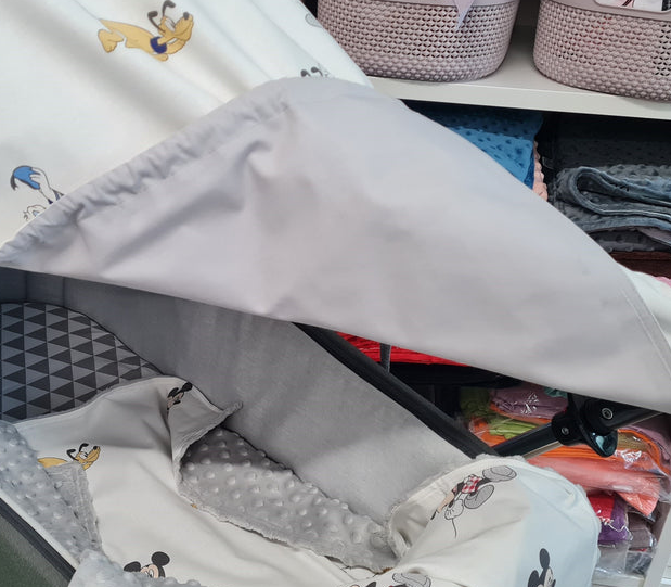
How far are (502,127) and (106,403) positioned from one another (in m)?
0.63

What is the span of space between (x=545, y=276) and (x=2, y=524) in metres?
0.42

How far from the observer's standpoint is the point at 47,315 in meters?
1.24

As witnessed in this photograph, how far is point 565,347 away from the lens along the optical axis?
23.0 inches

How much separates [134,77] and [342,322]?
23cm

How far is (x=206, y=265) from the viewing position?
2.14ft

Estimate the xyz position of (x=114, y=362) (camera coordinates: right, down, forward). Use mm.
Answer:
(-284, 89, 1186)

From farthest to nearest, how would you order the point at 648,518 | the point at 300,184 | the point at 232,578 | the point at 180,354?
the point at 648,518
the point at 180,354
the point at 232,578
the point at 300,184

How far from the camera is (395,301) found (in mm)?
615

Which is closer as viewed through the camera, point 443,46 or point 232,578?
point 232,578

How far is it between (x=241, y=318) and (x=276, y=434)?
0.14 m

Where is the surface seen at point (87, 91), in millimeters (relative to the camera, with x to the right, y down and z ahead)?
(-180, -146, 685)

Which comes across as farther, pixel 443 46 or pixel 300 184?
pixel 443 46

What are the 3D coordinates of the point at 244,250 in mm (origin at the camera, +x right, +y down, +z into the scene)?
(-63, -30, 651)

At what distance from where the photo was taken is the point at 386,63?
117 centimetres

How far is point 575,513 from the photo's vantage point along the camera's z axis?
74 cm

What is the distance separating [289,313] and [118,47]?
0.23 metres

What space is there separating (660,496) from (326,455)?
611 mm

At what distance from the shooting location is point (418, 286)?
1.99 feet

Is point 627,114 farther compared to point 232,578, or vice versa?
point 627,114

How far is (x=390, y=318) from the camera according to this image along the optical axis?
2.03 ft

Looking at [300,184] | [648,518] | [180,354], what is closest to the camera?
[300,184]

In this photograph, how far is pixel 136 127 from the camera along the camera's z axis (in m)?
0.67
